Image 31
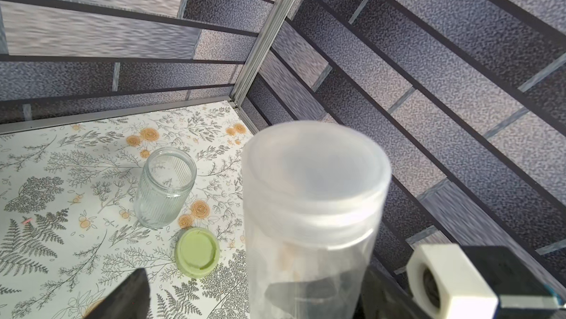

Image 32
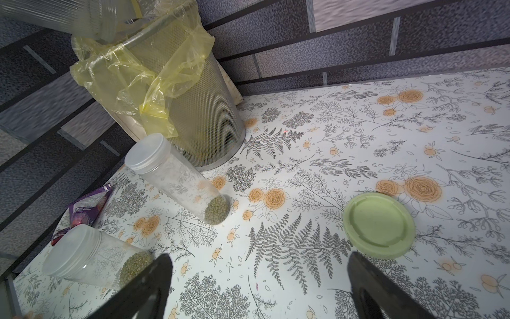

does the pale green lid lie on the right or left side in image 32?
right
